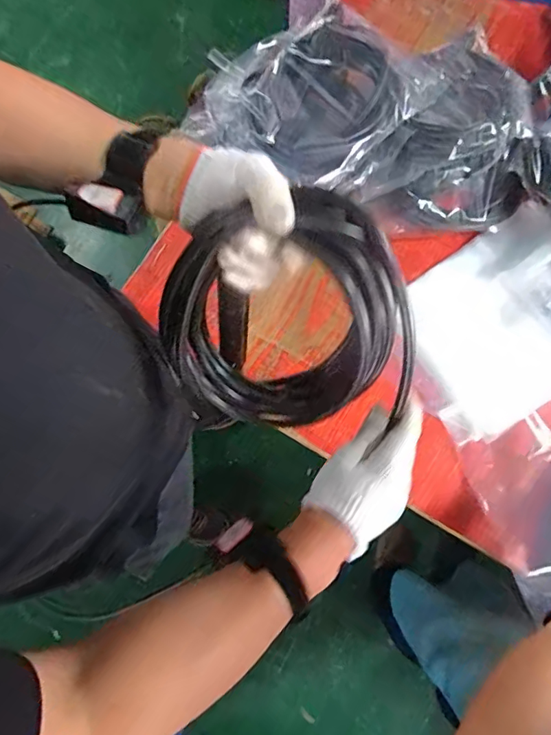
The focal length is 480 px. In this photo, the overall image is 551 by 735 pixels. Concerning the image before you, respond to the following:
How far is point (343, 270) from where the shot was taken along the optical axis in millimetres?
397

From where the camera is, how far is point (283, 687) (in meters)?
1.49

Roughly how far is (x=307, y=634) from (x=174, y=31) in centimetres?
220.6

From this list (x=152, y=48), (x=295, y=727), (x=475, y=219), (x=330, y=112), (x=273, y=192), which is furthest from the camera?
(x=152, y=48)

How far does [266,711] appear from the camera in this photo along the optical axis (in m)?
1.54

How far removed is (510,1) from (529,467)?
92.3 cm

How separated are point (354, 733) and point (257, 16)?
250.6 cm

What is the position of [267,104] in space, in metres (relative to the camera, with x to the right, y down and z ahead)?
(-0.012, -0.411, 0.757)

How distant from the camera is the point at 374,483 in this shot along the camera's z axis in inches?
17.45

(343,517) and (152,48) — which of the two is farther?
(152,48)

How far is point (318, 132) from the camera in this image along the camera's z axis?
74.6 centimetres

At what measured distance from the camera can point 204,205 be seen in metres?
0.42

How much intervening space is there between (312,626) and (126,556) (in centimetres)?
100.0

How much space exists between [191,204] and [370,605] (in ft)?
4.28

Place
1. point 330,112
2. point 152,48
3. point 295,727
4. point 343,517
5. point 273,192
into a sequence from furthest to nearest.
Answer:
point 152,48 → point 295,727 → point 330,112 → point 343,517 → point 273,192

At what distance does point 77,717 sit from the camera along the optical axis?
295 mm

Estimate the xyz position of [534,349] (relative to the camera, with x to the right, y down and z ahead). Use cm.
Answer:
(41.2, -2.9, 77.0)

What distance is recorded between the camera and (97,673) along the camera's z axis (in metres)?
0.33

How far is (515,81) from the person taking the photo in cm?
79.8

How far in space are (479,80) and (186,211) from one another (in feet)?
2.08

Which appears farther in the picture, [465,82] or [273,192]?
[465,82]

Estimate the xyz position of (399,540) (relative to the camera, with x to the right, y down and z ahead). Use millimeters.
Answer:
(364, 507, 1423)

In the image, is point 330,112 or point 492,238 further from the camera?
point 492,238
